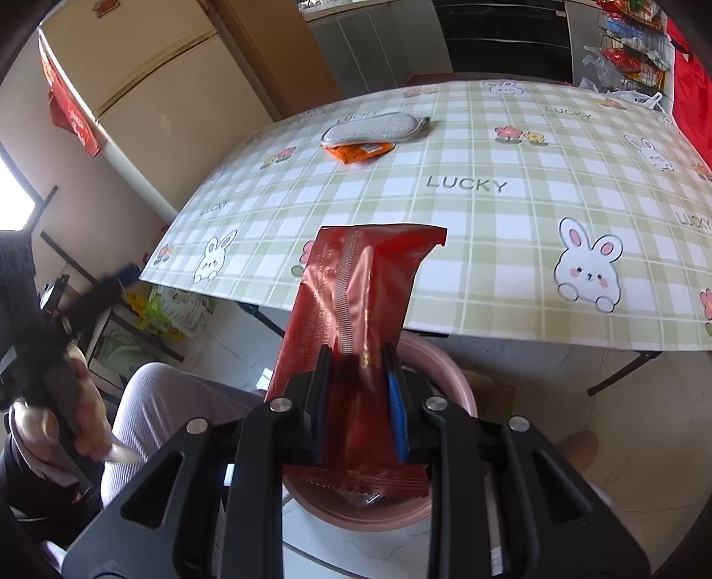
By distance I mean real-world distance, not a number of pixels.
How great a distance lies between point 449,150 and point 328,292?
0.29m

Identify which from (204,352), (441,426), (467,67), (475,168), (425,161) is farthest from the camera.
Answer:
(467,67)

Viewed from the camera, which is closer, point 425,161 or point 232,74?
point 425,161

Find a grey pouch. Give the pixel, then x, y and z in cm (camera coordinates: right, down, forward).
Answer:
(374, 127), at (2.7, -24.4, 37.3)

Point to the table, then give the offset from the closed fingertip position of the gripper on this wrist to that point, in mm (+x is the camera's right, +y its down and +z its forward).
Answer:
(490, 232), offset (124, -86, 103)

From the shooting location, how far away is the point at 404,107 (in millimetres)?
440

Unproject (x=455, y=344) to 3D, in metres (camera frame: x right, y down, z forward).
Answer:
(0.255, 0.154, 0.669)

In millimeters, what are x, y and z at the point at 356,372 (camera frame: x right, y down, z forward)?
(0, 34, 104)

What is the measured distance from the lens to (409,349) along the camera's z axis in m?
0.33

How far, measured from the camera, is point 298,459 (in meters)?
0.07

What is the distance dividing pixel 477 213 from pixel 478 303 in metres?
0.10

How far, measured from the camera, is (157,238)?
1.07m

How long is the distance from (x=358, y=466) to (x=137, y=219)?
1.44 m

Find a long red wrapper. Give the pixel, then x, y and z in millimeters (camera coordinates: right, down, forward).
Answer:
(356, 290), at (0, 2, 119)

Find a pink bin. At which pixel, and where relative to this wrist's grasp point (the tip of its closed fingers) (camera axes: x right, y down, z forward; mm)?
(450, 370), offset (104, 59, 157)

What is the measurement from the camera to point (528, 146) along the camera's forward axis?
27.6 centimetres

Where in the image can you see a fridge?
[147,85]

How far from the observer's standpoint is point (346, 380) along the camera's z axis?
0.353 ft

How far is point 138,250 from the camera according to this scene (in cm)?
101.9

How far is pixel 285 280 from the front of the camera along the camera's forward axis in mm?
293

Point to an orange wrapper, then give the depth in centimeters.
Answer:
[358, 152], 36.7 centimeters

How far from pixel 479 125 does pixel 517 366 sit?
54.8cm

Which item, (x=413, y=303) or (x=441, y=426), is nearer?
(x=441, y=426)
